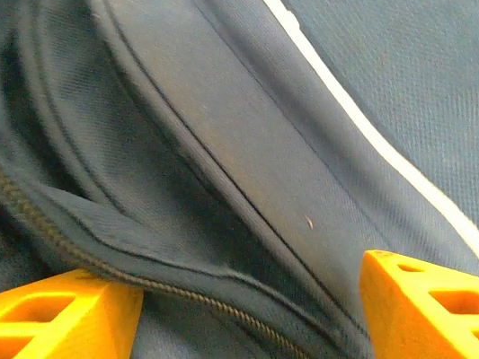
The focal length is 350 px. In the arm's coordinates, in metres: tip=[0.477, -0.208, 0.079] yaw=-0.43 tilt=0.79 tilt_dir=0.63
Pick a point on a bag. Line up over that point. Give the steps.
Bag: pixel (208, 116)
Where the gripper would land: (247, 268)
Gap right in the image ≈ -0.012 m
Gap up in the image ≈ 0.042 m
Image right, in the arm's axes = (cos(yaw), sin(yaw)) = (cos(-0.43), sin(-0.43)) = (0.909, -0.417)
Image up, in the arm's axes = (-sin(yaw), cos(yaw)) = (0.417, 0.909)
Move = gap right × image right + gap up × image up = -0.012 × (0.909, -0.417) + 0.042 × (0.417, 0.909) = (0.007, 0.043) m
New position = tip + move = (0.477, -0.208) + (0.007, 0.043) = (0.484, -0.165) m
Length of the move = √(0.007² + 0.043²) = 0.044 m
Lined up to begin with (within 0.02 m)? 0.044 ≥ 0.02, so no
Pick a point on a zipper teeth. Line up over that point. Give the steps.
Zipper teeth: pixel (19, 202)
Where the gripper would land: (247, 268)
Gap right in the image ≈ -0.055 m
Gap up in the image ≈ 0.016 m
Image right, in the arm's axes = (cos(yaw), sin(yaw)) = (cos(-0.43), sin(-0.43)) = (0.909, -0.417)
Image up, in the arm's axes = (-sin(yaw), cos(yaw)) = (0.417, 0.909)
Move = gap right × image right + gap up × image up = -0.055 × (0.909, -0.417) + 0.016 × (0.417, 0.909) = (-0.043, 0.037) m
New position = tip + move = (0.477, -0.208) + (-0.043, 0.037) = (0.434, -0.171) m
Length of the move = √((-0.043)² + 0.037²) = 0.057 m
Lined up to begin with (within 0.02 m)? 0.057 ≥ 0.02, so no
